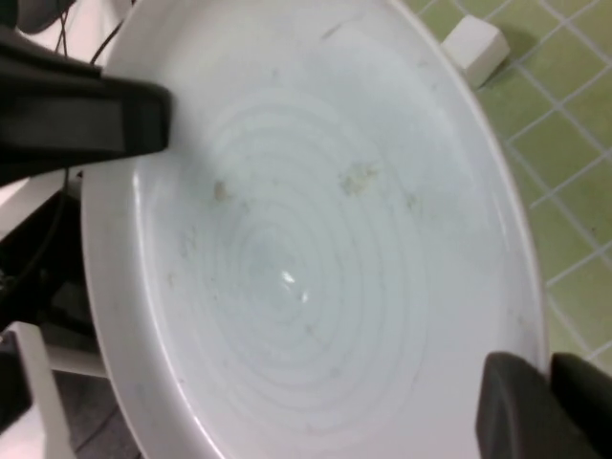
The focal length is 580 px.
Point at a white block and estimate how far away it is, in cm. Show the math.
Location: (476, 47)
Edge pixels: (453, 29), (496, 67)
Size in the image = √((496 - 453)² + (67 - 29)²) = 57 px
Actual size ≈ 4.1 cm
Depth = focal length × actual size / size in the image = 580 × 4.1 / 57 = 41.7 cm
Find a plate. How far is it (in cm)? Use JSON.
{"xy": [309, 273], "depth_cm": 18.3}
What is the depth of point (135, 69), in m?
0.218
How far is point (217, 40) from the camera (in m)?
0.202
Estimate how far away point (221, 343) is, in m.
0.224
